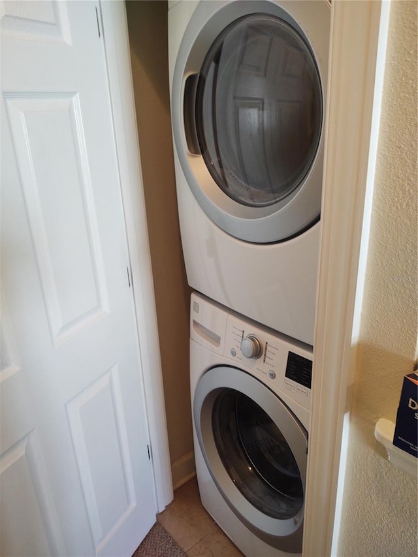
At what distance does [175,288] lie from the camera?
4.48 feet

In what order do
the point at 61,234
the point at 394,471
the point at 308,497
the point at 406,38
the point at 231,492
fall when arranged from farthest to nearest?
the point at 231,492
the point at 61,234
the point at 308,497
the point at 394,471
the point at 406,38

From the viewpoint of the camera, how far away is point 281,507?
1.16 metres

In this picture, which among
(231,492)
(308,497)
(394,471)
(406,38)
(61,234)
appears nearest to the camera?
(406,38)

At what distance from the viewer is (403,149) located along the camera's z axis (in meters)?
0.47

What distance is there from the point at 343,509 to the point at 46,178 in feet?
2.75

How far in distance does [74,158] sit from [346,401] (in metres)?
0.74

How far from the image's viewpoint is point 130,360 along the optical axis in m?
1.20

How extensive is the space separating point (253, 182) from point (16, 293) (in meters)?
0.55

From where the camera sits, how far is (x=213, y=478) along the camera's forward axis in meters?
1.31

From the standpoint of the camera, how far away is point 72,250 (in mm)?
943

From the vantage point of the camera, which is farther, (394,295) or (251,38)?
(251,38)

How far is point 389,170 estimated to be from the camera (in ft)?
1.60

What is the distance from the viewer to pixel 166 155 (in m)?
1.22

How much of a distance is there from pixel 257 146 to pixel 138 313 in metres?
0.59

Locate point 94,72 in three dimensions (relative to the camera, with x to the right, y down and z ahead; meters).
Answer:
(-0.26, -0.47, 0.94)

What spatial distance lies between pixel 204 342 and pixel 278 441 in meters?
0.34

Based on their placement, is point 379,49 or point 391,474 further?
point 391,474

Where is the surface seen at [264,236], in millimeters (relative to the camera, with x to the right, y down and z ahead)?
(119, -90, 876)

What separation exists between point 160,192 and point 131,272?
27 centimetres

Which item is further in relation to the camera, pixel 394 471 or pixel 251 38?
pixel 251 38

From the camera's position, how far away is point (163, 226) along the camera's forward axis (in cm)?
128

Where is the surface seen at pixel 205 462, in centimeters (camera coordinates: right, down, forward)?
(-1, 60, 133)
